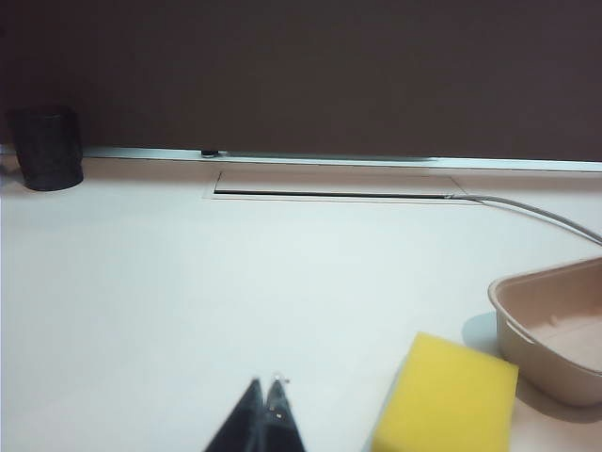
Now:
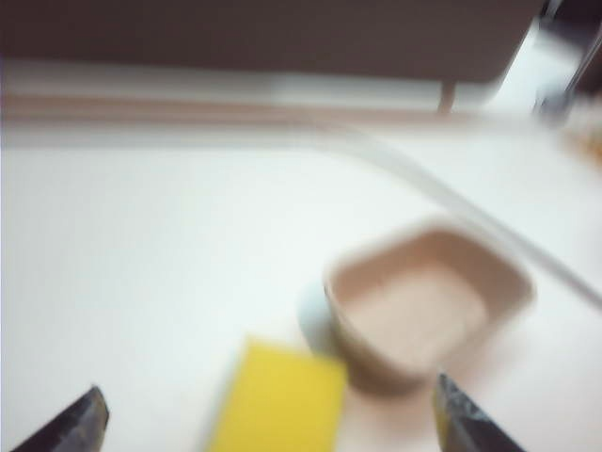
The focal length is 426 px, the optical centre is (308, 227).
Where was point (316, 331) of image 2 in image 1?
[482, 349]
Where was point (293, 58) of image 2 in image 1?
[445, 135]
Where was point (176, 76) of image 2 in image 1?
[344, 157]
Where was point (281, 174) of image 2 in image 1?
[438, 227]
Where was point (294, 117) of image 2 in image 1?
[448, 185]
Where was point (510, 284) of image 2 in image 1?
out of view
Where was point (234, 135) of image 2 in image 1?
[393, 198]
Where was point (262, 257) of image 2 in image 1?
[423, 286]
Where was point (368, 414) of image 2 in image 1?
[545, 425]
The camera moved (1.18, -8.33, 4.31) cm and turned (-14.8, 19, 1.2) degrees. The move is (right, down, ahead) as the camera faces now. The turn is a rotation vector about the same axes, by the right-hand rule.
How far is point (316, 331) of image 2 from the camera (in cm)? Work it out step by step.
Match in image 1: (482, 349)
Lens distortion: small
Without the rotation = (482, 349) rotated by (14.8, -19, -1.2) degrees = (329, 229)
Parallax in y = 229 - 331 = -102 px
Pixels from centre = 229 - 227 = 2 px
Depth = (focal length * move down - pixels from centre * move ahead) / parallax = (426 * (-8.33) - 2 * 4.31) / (-102) = (-3548.58 - 8.62) / (-102) = -3557.2 / (-102) = 34.9 cm
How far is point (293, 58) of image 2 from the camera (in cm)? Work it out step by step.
Match in image 1: (445, 135)
Lens distortion: small
Without the rotation = (445, 135) rotated by (14.8, -19, -1.2) degrees = (301, 16)
Parallax in y = 16 - 58 = -42 px
Pixels from centre = 16 - 227 = -211 px
Depth = (focal length * move down - pixels from centre * move ahead) / parallax = (426 * (-8.33) - (-211) * 4.31) / (-42) = (-3548.58 - (-909.41)) / (-42) = -2639.17 / (-42) = 62.8 cm
